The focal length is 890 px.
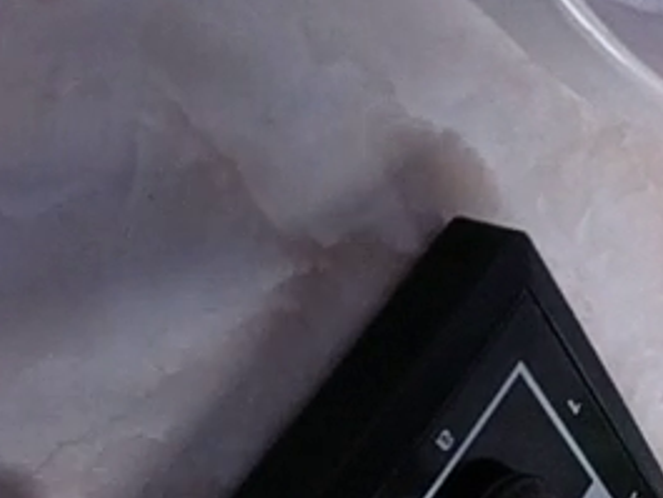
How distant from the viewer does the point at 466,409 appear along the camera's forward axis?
11.7 cm

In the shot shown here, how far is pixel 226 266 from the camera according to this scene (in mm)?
112

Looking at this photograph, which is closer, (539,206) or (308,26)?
(308,26)

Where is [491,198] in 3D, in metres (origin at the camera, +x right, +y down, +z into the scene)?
(0.026, -0.008, 0.140)

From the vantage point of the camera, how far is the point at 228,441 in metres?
0.12

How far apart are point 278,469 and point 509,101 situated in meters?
0.07

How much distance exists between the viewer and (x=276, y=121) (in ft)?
0.37

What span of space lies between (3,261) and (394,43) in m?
0.06

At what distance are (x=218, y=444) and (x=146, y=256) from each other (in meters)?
0.03

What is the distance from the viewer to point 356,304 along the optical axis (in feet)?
0.41

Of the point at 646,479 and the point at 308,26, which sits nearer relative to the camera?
the point at 308,26

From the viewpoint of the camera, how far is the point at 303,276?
11.9 centimetres

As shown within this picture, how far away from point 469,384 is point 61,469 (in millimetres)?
54

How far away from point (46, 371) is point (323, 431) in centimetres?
3.8

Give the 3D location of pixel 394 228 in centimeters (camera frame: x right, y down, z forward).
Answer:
(0.9, -0.3, 12.8)

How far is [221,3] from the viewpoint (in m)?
0.11

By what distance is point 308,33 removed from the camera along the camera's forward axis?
0.12m

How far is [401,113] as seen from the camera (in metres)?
0.13

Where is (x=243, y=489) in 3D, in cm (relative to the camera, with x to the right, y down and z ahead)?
(-1.2, 3.3, 11.7)

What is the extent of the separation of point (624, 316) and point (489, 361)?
0.197ft

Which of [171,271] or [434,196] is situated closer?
[171,271]
